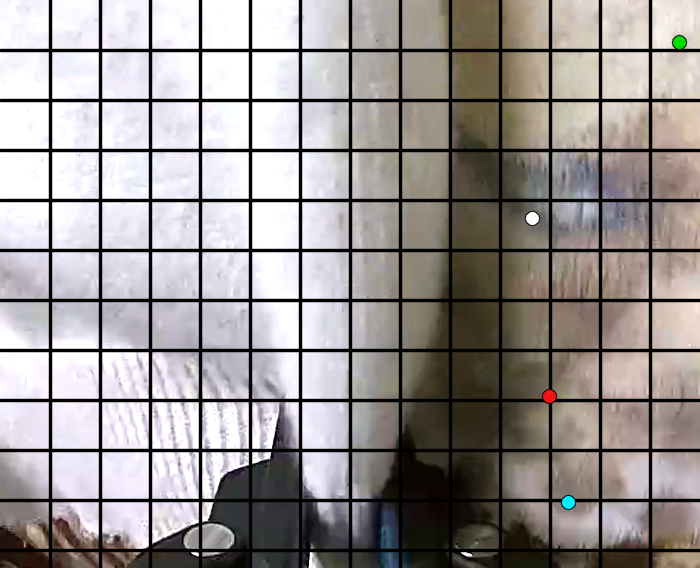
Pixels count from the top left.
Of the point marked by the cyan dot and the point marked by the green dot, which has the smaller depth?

the point marked by the green dot

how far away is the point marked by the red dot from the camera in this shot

Somewhere near 11.5 cm.

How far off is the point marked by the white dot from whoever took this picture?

About 10.0 cm from the camera.

